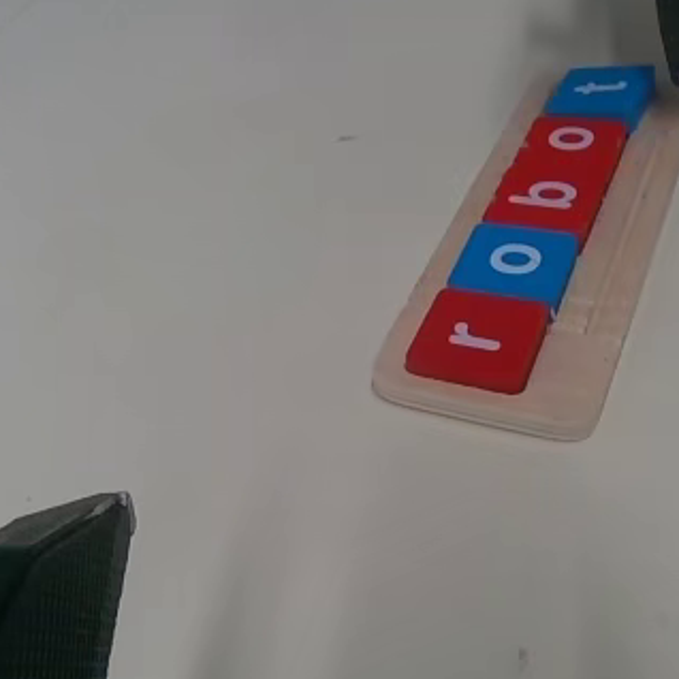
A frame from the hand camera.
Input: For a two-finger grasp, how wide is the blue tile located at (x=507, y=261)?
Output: around 3.0 centimeters
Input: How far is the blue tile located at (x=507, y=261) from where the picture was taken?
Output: around 22.7 centimeters
